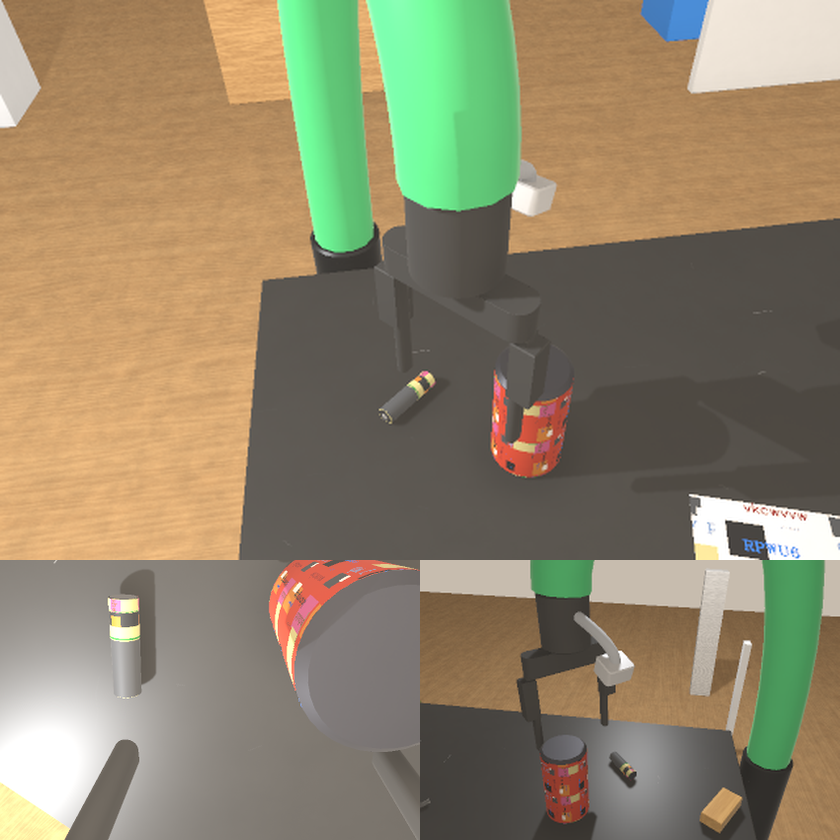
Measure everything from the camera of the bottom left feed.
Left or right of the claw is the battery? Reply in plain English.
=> From the hand's current position, the battery is to the left.
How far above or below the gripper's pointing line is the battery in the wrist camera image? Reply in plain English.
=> The up/down offset of the battery from the tool axis, in the tool frame, is 0.028 meters up.
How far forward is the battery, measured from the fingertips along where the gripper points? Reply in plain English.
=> The gripper's remaining advance to be level with the battery is 0.076 meters.
